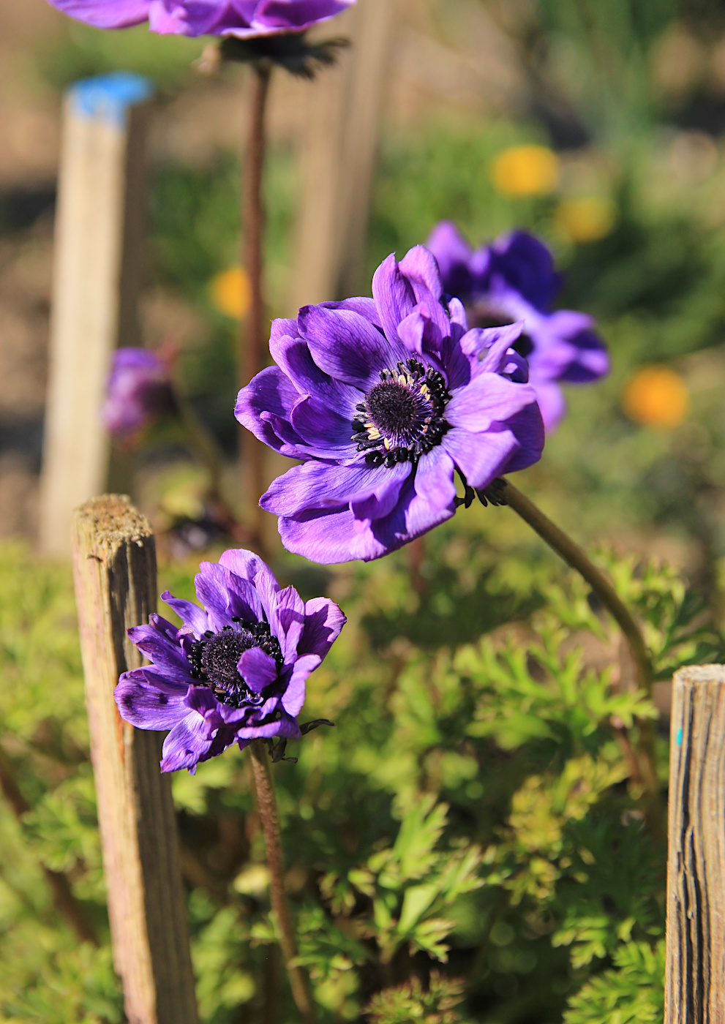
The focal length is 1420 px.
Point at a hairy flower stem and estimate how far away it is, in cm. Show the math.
Location: (255, 274)
Endpoints: (255, 537), (259, 61)
Apparent span = √((259 - 255)² + (537 - 61)²) = 476 px
Real span ≈ 17.1 cm
Depth = focal length × real span / apparent span = 1420 × 17.1 / 476 = 51.0 cm
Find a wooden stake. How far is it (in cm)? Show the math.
Location: (89, 286)
Endpoints: (61, 556), (118, 73)
Apparent span = √((118 - 61)² + (556 - 73)²) = 486 px
Real span ≈ 21.1 cm
Depth = focal length × real span / apparent span = 1420 × 21.1 / 486 = 61.7 cm
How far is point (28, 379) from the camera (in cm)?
89.4
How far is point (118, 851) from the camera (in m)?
0.41
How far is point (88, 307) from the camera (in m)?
0.62
